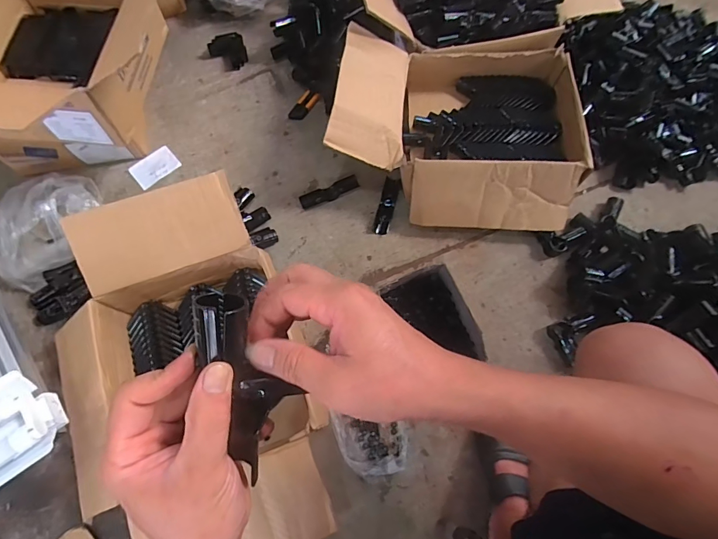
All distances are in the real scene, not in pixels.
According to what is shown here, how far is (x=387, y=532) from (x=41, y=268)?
2.540ft

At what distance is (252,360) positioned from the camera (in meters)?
0.26

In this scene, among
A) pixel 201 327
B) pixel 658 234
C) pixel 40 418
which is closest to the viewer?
pixel 201 327

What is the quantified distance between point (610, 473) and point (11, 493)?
0.87m

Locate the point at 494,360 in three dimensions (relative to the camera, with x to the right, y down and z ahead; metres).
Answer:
(0.249, 0.166, 0.754)

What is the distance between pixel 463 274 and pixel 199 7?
99.7 centimetres

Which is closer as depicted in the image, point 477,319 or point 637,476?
point 637,476

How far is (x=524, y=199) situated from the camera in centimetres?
77.4

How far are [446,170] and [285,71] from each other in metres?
0.52

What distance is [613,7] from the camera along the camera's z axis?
907mm

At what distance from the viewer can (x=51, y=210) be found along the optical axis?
67.1 cm

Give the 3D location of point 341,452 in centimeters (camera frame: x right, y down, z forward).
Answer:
(-3.0, 30.6, 68.8)

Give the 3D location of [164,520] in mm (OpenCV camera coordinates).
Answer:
(-112, 145, 236)

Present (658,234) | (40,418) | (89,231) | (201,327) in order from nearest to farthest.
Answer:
1. (201,327)
2. (40,418)
3. (89,231)
4. (658,234)

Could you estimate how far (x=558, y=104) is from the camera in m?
0.86

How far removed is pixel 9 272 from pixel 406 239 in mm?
752

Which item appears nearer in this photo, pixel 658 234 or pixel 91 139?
pixel 91 139

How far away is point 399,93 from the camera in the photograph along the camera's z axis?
78.8 cm

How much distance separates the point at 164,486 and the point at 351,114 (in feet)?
2.13

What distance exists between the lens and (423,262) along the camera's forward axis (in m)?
0.81

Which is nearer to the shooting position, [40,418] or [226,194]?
[40,418]

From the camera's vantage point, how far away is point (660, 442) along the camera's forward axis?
0.833 feet

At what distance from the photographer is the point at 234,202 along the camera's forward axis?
2.205 feet
